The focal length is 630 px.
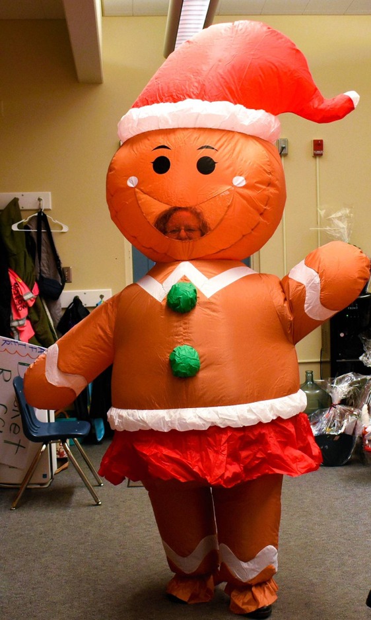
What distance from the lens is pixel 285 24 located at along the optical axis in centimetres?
491

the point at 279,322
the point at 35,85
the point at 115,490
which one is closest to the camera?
the point at 279,322

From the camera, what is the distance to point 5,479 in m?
3.61

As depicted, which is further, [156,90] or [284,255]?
[284,255]

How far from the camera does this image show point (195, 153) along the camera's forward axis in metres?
1.89

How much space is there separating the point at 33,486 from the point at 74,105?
2.83 meters

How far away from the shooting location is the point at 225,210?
74.2 inches

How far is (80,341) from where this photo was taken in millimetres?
2045

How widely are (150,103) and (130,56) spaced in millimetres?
3079

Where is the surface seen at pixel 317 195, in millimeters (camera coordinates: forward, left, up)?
(5004, -1053, 909)

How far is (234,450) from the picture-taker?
1.80 metres

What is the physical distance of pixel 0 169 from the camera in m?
4.77

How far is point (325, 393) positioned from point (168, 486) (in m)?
2.70

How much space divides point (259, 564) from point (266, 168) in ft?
4.06

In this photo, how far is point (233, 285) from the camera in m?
1.93

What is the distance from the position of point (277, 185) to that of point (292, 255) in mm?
3123

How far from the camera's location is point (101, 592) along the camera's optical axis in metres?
2.33

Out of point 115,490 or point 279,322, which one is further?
point 115,490

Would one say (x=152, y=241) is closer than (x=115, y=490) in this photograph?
Yes

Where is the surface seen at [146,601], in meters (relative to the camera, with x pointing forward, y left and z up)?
(2.24, 0.14, -1.04)

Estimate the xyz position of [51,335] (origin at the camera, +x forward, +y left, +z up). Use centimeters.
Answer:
(455, 97, -18)

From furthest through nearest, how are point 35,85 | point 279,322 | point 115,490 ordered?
point 35,85, point 115,490, point 279,322

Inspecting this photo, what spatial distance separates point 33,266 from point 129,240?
2733mm
